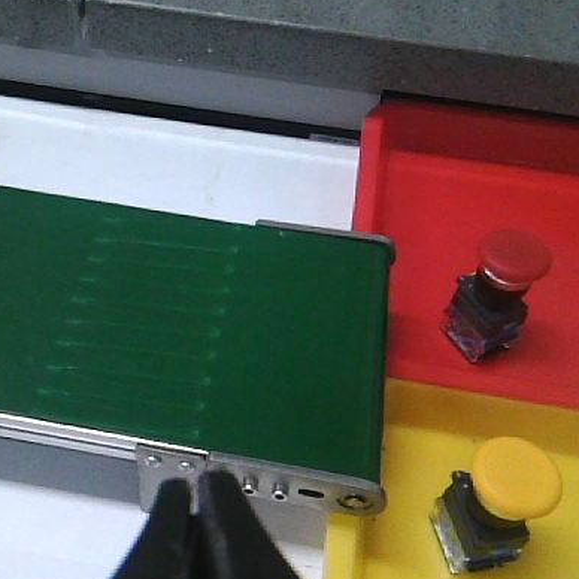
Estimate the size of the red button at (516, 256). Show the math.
Actual span ≈ 3.6 cm
Endpoints: (479, 256), (549, 256)
Span in pixels = 549 − 479 = 70 px
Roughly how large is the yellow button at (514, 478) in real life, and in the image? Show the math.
Actual span ≈ 3.6 cm
Endpoints: (472, 478), (560, 478)
Span in pixels = 560 − 472 = 88 px
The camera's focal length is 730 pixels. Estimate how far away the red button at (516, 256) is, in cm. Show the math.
Depth = focal length × actual span ÷ span in pixels = 730 × 3.6 ÷ 70 = 37.5 cm
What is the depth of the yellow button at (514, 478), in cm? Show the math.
Depth = focal length × actual span ÷ span in pixels = 730 × 3.6 ÷ 88 = 29.9 cm
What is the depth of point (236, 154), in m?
0.56
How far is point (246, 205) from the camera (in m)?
0.53
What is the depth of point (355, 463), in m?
0.33
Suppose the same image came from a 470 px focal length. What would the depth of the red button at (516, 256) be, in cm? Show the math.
Depth = focal length × actual span ÷ span in pixels = 470 × 3.6 ÷ 70 = 24.2 cm
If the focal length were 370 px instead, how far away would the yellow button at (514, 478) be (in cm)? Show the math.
Depth = focal length × actual span ÷ span in pixels = 370 × 3.6 ÷ 88 = 15.1 cm
